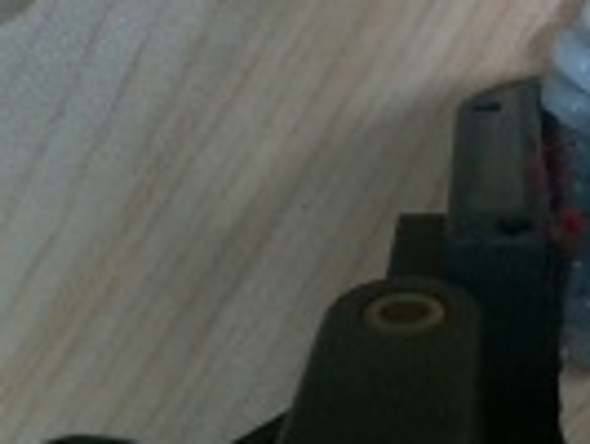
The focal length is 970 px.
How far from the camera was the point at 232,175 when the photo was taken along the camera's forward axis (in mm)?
113

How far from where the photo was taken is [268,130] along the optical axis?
111mm

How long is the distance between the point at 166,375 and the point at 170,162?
0.026 m

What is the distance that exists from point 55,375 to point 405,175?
0.049m

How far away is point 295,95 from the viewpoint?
0.109 m

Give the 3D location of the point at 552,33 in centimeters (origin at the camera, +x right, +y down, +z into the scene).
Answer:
(2.7, -2.0, 9.7)

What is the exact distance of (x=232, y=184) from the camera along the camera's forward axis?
11.3 cm

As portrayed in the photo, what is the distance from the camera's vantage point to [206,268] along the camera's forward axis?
0.383 feet

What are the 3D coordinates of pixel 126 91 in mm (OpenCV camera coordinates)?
(-18, -15, 112)

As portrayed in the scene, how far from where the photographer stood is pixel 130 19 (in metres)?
0.110

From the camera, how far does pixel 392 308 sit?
72 millimetres

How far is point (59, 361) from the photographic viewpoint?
0.124m

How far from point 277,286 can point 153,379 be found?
1.9 cm

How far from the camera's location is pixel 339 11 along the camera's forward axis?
105 millimetres

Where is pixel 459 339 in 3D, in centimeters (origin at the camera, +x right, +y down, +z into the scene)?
(1.2, 0.8, 6.8)
